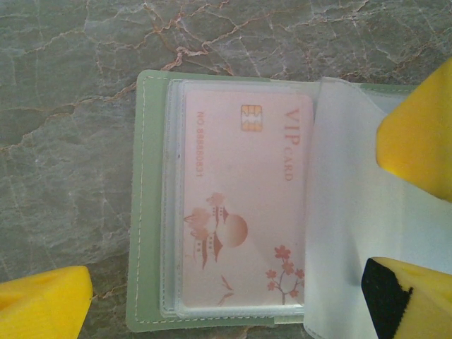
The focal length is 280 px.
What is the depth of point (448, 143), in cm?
6.3
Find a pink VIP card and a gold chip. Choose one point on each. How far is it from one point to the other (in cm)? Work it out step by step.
Pink VIP card: pixel (240, 212), depth ~ 11.0 cm
Gold chip: pixel (248, 117), depth ~ 11.6 cm
Difference in the image plane ~ 3.9 cm
Depth difference = 11.6 - 11.0 = 0.6 cm
Straight-line distance = sqrt(difference in the image plane**2 + depth difference**2) = sqrt(3.9**2 + 0.6**2) = 3.9 cm
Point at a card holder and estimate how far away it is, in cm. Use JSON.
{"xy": [152, 212], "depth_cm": 11.1}
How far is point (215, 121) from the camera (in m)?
0.114
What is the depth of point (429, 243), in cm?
11.5
